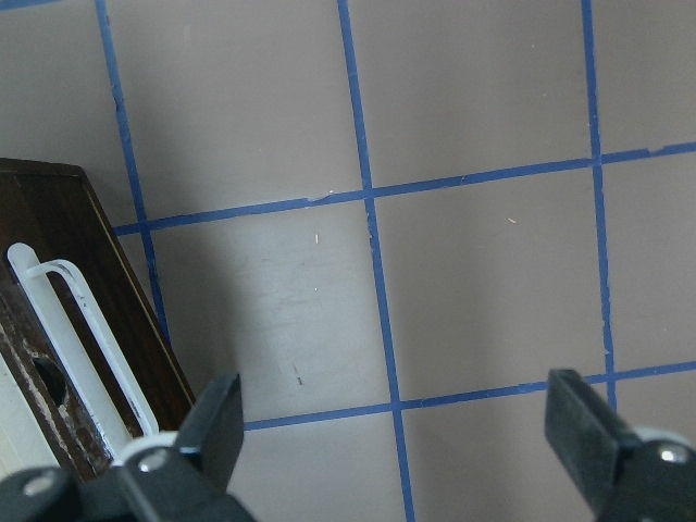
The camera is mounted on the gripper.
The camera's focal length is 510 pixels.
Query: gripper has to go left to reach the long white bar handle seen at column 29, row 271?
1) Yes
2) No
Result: 1) Yes
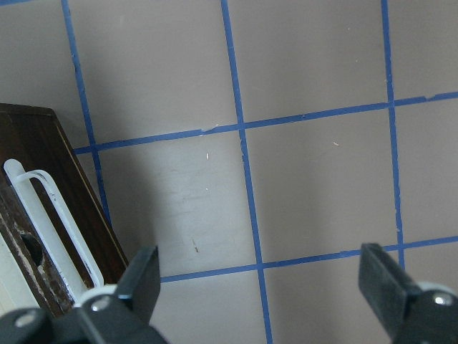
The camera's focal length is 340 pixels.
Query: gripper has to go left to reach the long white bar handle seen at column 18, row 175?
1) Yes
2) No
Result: 1) Yes
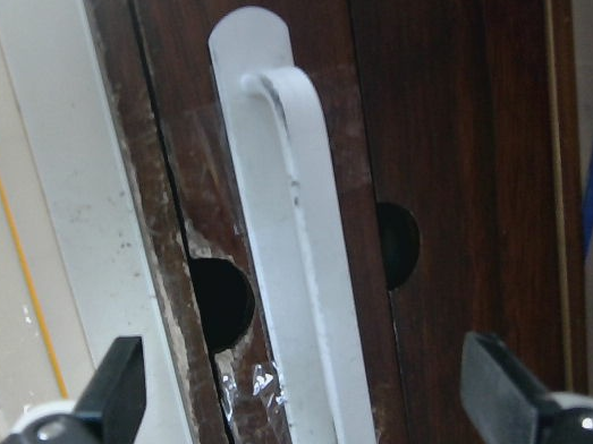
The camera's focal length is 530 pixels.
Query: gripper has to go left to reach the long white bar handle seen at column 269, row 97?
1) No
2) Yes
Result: 2) Yes
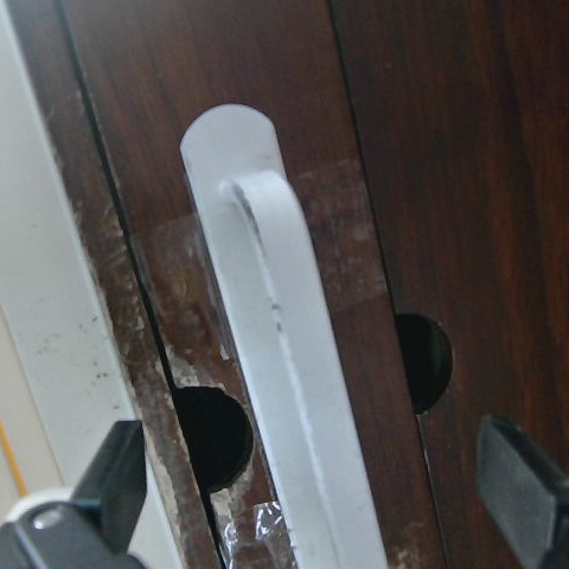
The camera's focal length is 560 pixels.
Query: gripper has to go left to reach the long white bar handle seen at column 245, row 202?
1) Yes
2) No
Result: 1) Yes
